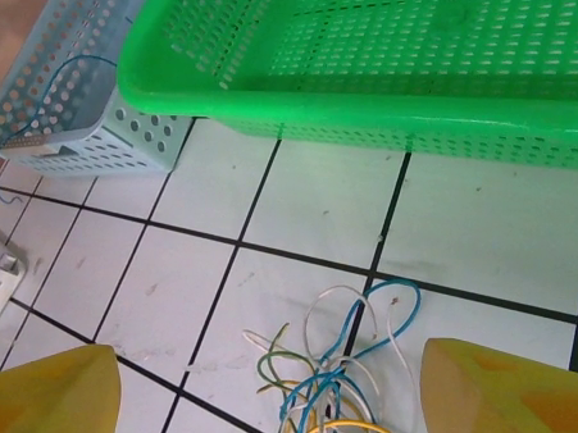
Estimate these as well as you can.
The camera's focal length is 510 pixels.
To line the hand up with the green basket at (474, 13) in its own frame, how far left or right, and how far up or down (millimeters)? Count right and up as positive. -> 134, 27
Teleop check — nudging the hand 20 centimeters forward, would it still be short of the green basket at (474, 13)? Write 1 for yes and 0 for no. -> 1
